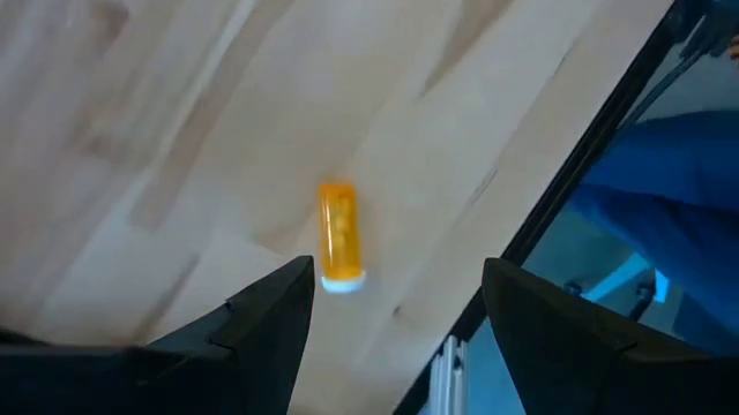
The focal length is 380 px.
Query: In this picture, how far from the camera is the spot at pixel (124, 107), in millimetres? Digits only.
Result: 200
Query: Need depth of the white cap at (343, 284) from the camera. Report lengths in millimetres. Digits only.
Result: 234
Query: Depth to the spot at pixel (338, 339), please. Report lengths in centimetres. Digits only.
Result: 27.9
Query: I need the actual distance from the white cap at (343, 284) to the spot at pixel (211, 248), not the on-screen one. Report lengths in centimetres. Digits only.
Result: 8.6
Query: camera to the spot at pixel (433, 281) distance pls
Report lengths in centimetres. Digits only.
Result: 28.6
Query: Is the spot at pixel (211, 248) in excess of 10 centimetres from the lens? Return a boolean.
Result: True
